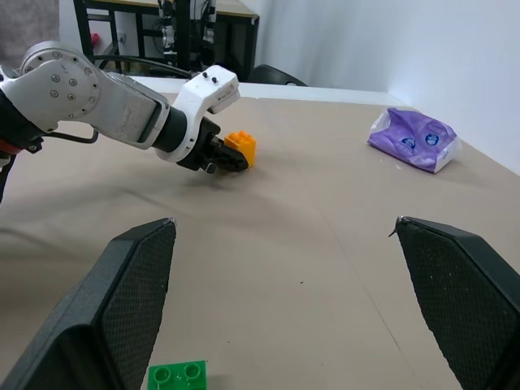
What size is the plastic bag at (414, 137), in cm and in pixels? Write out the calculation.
Actual span ≈ 13.3 cm
Endpoints: (376, 120), (455, 156)
Apparent span = sqrt((455 - 376)^2 + (156 - 120)^2) = 87 px
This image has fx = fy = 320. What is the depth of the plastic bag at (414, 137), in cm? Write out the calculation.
Distance = focal length * actual span / apparent span = 320 * 13.3 / 87 = 48.9 cm
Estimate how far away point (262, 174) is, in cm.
42.4
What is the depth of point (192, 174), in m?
0.400
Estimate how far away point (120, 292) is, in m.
0.065
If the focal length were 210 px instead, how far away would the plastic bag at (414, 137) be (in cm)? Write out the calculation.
Distance = focal length * actual span / apparent span = 210 * 13.3 / 87 = 32.1 cm
